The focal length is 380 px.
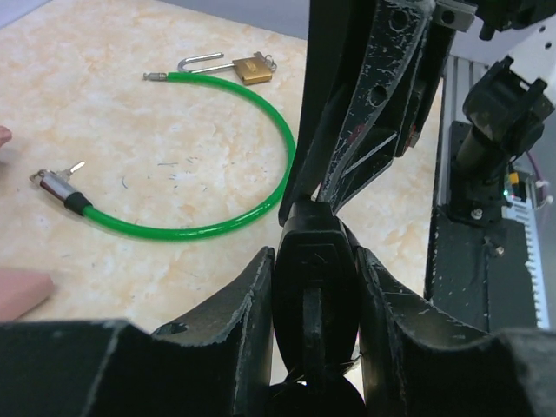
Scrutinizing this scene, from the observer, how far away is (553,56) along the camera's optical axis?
13.65 inches

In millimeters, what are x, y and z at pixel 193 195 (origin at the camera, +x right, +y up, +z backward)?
(-97, 16, -452)

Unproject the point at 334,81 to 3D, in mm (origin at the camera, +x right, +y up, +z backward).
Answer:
(27, 61, -177)

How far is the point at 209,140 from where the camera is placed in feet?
1.674

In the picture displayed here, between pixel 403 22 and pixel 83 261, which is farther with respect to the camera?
pixel 83 261

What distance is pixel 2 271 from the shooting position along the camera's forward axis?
13.89 inches

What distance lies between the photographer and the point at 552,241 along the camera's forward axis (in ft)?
1.417

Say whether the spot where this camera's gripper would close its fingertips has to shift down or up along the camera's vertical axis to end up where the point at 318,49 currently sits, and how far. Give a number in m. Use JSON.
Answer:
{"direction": "up", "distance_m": 0.094}

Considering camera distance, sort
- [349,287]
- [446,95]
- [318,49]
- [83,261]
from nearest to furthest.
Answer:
[349,287] < [318,49] < [83,261] < [446,95]

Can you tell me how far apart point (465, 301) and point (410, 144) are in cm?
23.8

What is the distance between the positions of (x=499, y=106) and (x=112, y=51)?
1.877 feet

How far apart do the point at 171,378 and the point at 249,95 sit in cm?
54.8

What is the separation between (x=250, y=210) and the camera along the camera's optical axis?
43.2 cm

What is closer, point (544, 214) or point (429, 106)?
point (429, 106)

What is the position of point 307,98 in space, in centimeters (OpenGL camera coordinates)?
(1.5, 5.4, -18.5)

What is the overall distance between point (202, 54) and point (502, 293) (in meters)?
0.564

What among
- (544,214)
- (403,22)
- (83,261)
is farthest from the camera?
(544,214)

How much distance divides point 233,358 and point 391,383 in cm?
3.5

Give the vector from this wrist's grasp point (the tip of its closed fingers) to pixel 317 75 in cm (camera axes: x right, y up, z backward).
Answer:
(0.3, 8.4, -3.2)

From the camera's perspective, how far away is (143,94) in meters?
0.561

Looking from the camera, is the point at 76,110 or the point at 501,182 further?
the point at 76,110

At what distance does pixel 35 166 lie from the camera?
46.6 cm

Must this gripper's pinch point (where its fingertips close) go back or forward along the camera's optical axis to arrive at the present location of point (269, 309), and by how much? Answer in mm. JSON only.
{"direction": "back", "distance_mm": 30}

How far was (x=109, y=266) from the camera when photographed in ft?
1.283

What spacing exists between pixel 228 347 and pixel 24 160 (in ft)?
1.648

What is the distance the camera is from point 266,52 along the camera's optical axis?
25.64 inches

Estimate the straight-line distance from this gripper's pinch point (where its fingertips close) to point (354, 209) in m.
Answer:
0.314
